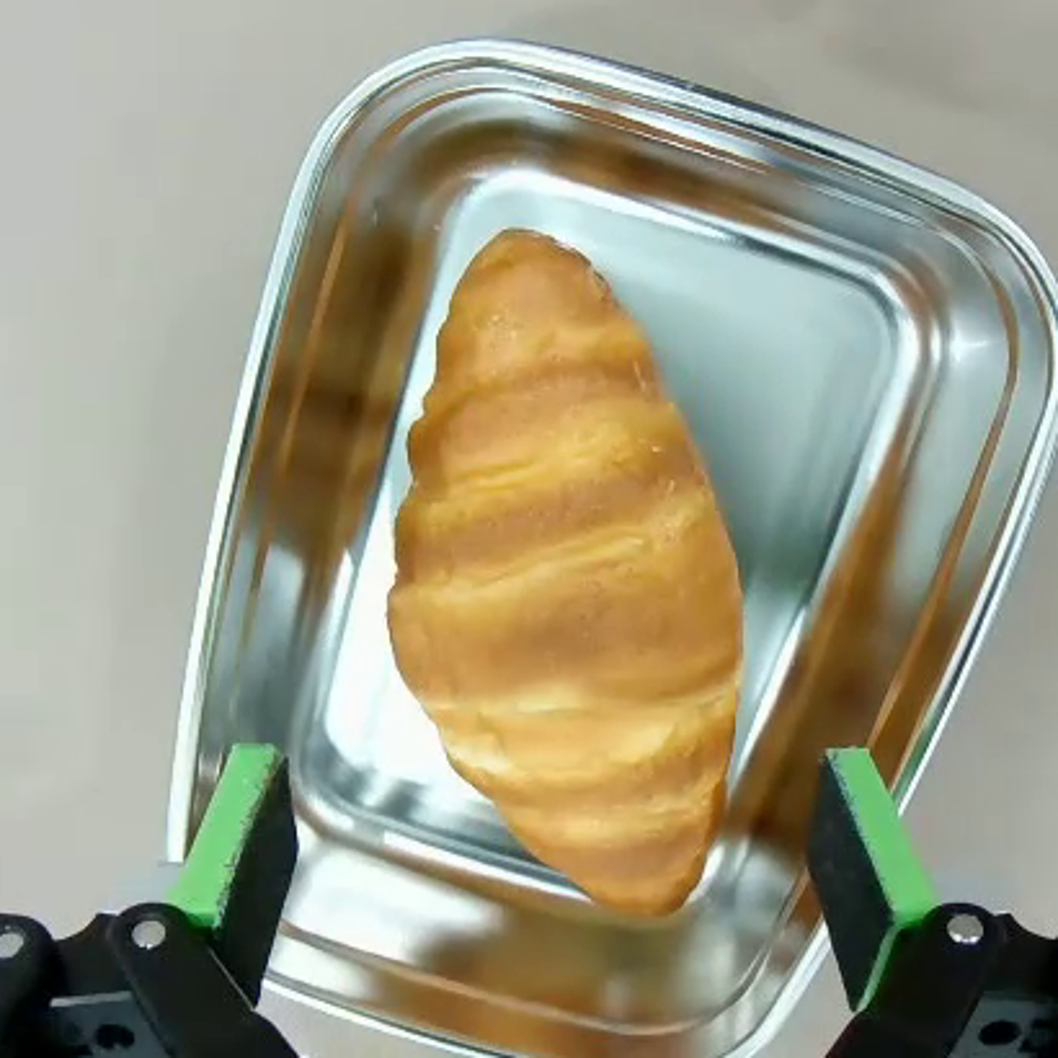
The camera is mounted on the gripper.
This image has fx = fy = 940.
How wide does the bread @ (566,597) measure in mm? It measures about 64 millimeters.
How far from the camera would you say the bread @ (566,597) is in mm? Looks like 161 millimeters.
